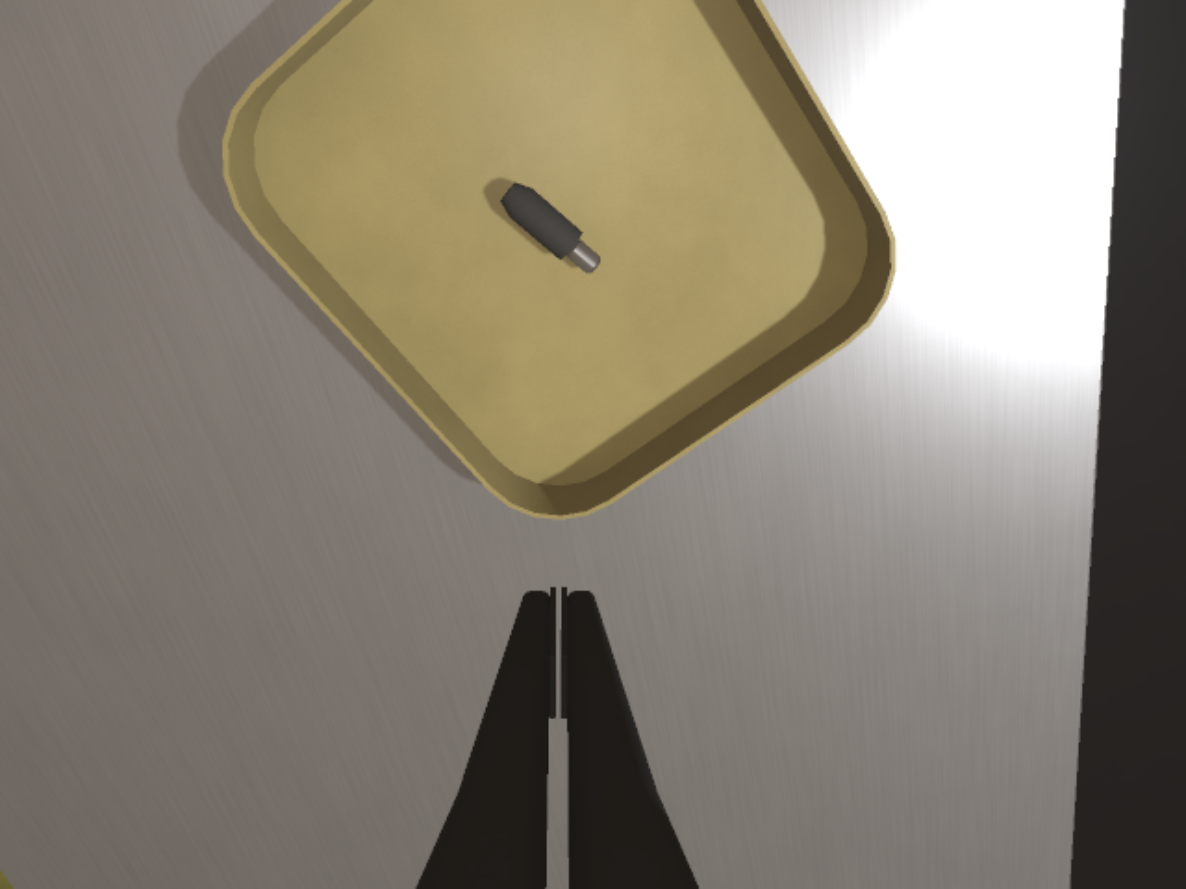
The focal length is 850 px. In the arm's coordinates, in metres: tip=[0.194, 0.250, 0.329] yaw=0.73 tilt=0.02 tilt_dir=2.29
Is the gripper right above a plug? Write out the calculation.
Plug: pixel (549, 226)
Spot straight below the gripper: (560, 260)
Gap right in the picture ≈ -0.005 m
Gap up in the picture ≈ 0.017 m
Picture right, in the arm's axes = (cos(yaw), sin(yaw)) = (cos(0.73), sin(0.73)) = (0.745, 0.667)
Picture up, in the arm's axes = (-sin(yaw), cos(yaw)) = (-0.667, 0.745)
Move = gap right × picture right + gap up × picture up = -0.005 × (0.745, 0.667) + 0.017 × (-0.667, 0.745) = (-0.015, 0.009) m
Target = tip + move = (0.194, 0.250) + (-0.015, 0.009) = (0.179, 0.259) m
Length of the move = √((-0.015)² + 0.009²) = 0.017 m
Lined up (within 0.02 m)? 0.017 < 0.02, so yes
